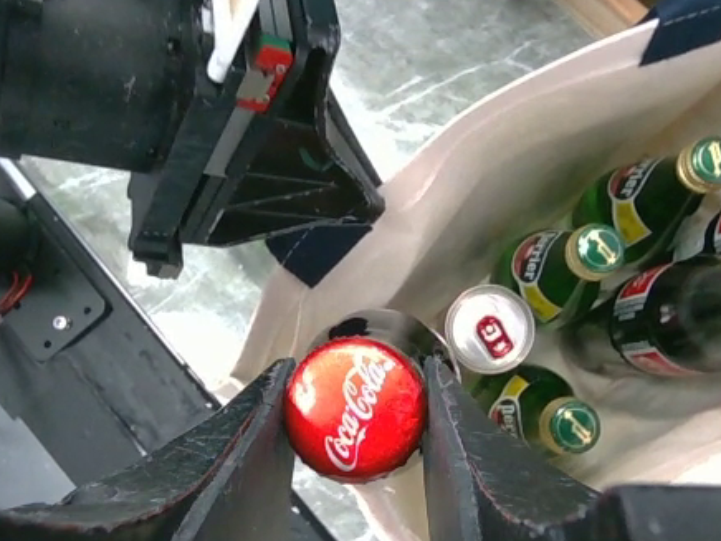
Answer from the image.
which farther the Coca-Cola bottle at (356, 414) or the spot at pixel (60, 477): spot at pixel (60, 477)
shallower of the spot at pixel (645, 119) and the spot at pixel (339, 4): spot at pixel (645, 119)
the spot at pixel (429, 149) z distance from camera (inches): 11
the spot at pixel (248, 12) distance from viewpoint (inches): 6
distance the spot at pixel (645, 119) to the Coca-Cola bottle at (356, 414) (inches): 13
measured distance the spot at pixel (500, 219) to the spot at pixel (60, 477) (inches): 15
